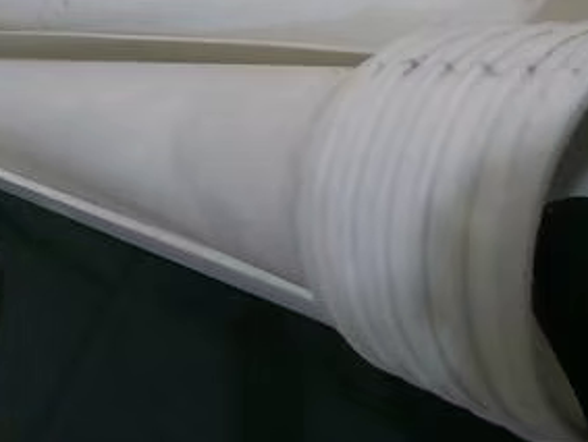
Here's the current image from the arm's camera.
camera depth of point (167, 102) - 0.155 m
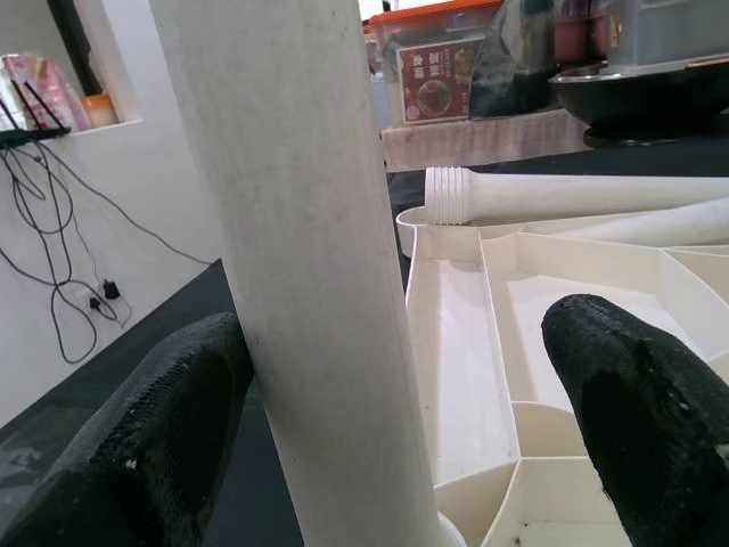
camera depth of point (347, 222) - 0.083 m
